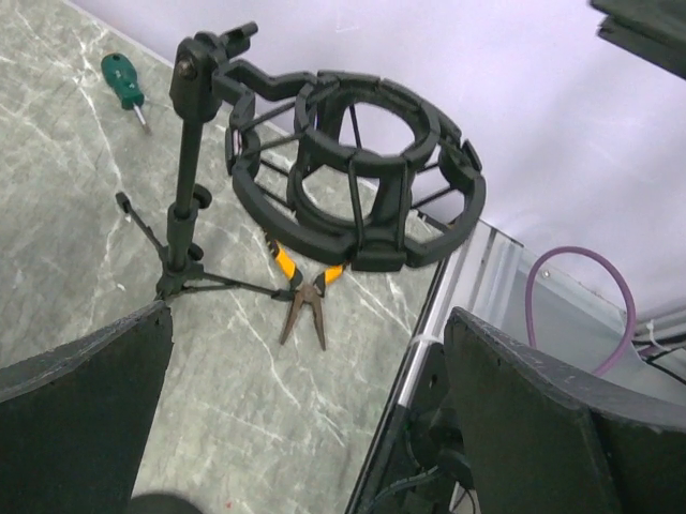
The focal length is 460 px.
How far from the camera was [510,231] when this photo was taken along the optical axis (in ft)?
2.000

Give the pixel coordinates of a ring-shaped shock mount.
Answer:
(356, 172)

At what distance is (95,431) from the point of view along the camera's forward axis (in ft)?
0.318

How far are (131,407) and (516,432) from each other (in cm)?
9.1

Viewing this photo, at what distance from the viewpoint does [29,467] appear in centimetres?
7.5

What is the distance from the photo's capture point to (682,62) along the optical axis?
0.568 feet

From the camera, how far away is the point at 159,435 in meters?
0.383

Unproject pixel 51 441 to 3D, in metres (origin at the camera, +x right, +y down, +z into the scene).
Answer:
(-0.053, 0.034, 0.081)

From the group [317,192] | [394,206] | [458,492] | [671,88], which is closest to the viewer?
[394,206]

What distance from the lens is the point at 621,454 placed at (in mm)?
62

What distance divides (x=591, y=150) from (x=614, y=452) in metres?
0.484

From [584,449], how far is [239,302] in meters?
0.411

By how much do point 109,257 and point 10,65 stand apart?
248 mm

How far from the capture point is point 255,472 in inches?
15.65

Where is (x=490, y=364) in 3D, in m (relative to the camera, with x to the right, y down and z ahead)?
(0.035, 0.025, 0.110)

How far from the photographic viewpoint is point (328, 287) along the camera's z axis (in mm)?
498

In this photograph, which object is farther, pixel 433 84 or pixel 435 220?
pixel 435 220

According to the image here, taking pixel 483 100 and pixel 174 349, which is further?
pixel 483 100
